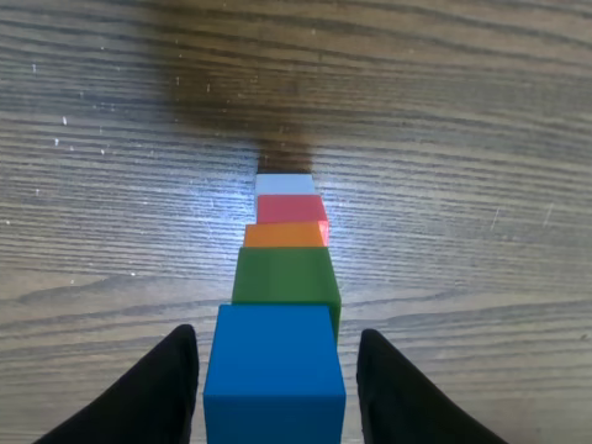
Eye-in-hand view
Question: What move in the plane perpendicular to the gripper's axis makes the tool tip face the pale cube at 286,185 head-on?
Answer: right 0.3 cm, then up 0.6 cm

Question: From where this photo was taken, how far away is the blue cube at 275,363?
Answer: 8.0 cm

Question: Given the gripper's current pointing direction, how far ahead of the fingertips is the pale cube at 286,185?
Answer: 9.0 cm

